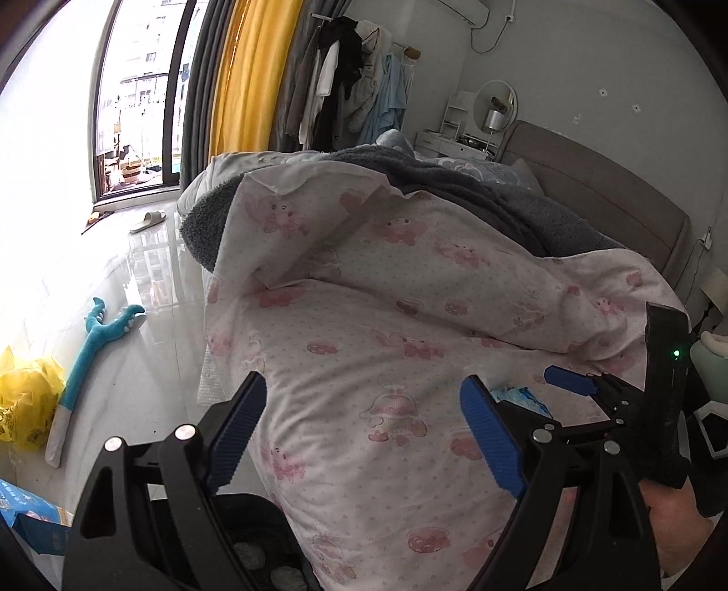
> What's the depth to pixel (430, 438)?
20.2cm
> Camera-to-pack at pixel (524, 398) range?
24.1cm
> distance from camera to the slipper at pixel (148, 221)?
121.0cm
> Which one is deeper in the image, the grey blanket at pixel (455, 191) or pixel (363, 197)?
the grey blanket at pixel (455, 191)
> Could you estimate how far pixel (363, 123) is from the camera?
177.6cm
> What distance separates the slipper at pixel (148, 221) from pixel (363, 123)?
160.9cm
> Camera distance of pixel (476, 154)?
182.6cm
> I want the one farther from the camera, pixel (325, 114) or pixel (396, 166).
pixel (325, 114)
